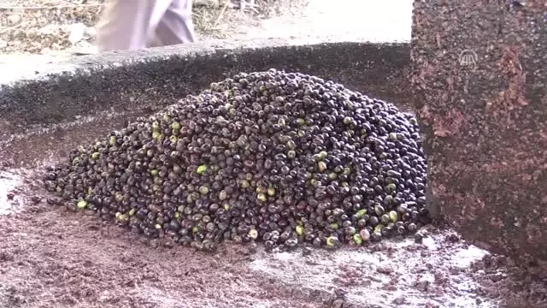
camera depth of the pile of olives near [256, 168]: 7.9 ft
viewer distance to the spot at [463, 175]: 6.8 ft
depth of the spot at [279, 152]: 7.9 ft
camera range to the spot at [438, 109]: 6.7 ft
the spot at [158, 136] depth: 8.3 ft
